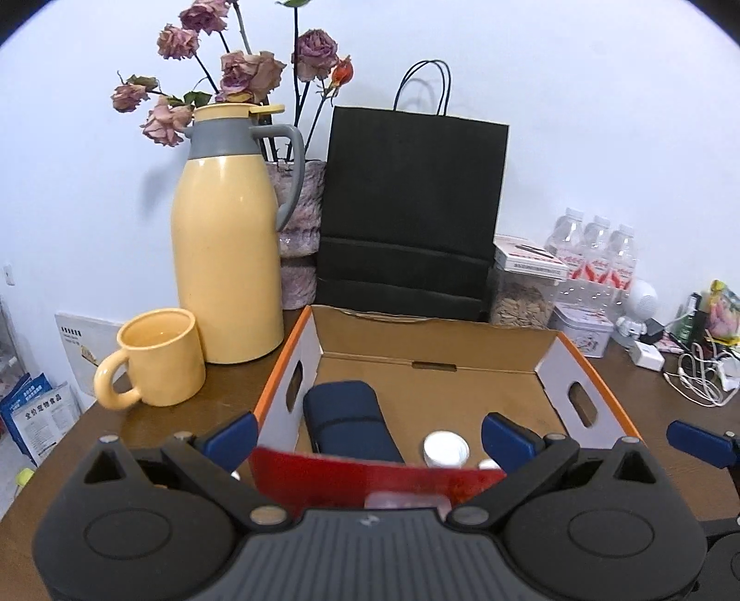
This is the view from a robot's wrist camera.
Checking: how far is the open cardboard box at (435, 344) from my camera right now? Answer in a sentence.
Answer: The open cardboard box at (435, 344) sits about 42.2 centimeters away.
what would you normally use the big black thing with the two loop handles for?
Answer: it's a bag for carrying shopping or gifts.
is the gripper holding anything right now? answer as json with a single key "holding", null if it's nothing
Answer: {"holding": null}
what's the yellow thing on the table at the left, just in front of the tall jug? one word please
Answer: mug
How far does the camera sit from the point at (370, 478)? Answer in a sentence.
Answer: The depth is 21.5 centimeters.
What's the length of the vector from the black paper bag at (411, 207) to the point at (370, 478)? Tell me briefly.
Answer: Somewhere around 37.1 centimeters.
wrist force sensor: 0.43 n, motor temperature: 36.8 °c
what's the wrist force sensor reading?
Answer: the wrist force sensor reads 0.43 n.
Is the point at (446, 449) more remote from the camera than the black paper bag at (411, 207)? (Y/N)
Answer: N.
